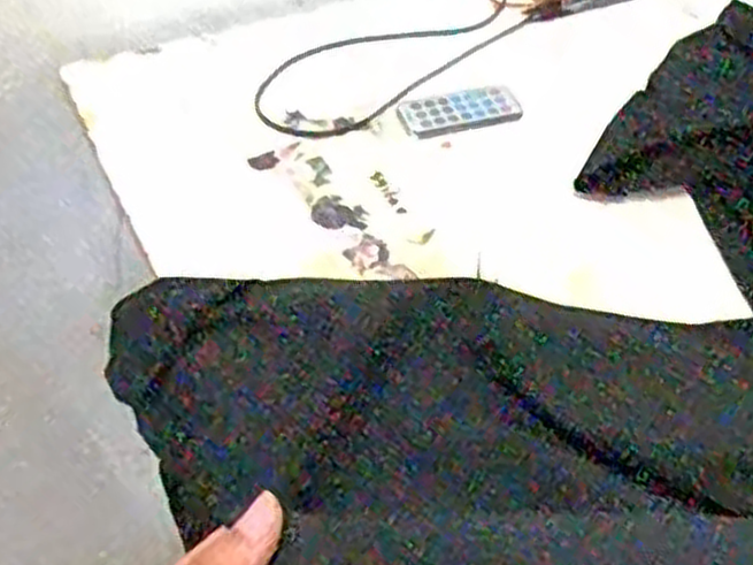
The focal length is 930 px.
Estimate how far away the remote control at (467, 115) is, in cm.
65.4
